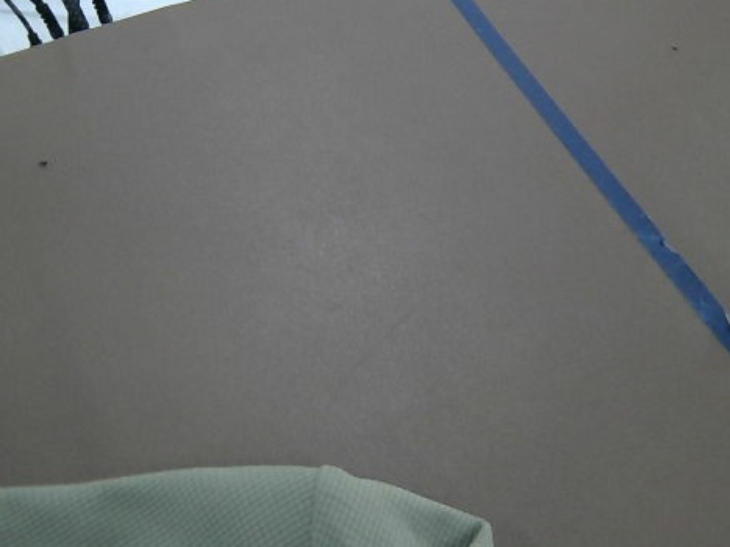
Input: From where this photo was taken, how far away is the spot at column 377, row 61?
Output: 34.3 centimeters.
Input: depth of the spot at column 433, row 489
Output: 23.3 centimeters.
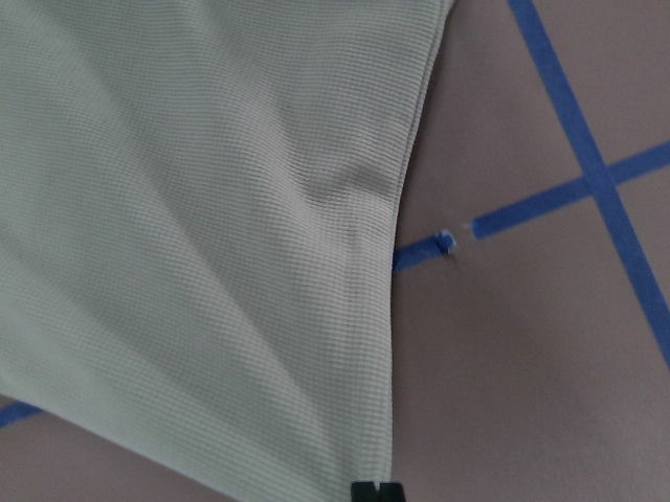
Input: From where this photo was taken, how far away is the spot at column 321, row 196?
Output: 21.8 centimeters.
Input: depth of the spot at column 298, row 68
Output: 22.8 centimeters.
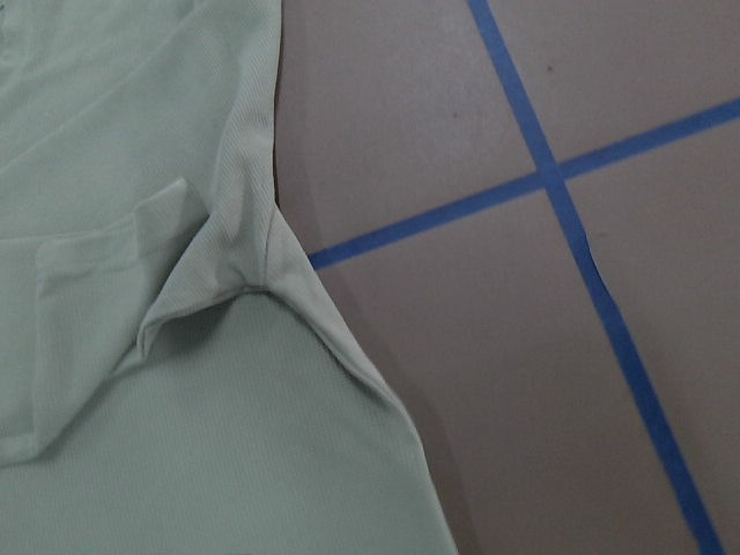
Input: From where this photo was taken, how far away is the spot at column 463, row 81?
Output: 29.3 centimeters.
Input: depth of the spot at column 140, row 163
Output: 32.4 centimeters.
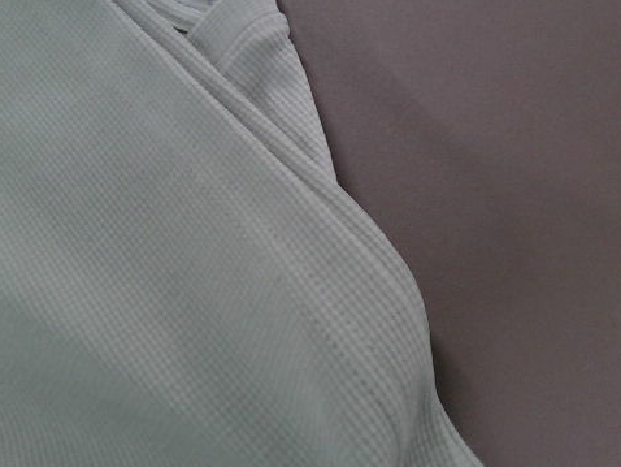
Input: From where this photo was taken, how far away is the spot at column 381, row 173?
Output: 20.5 centimeters.
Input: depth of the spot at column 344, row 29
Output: 20.6 centimeters.
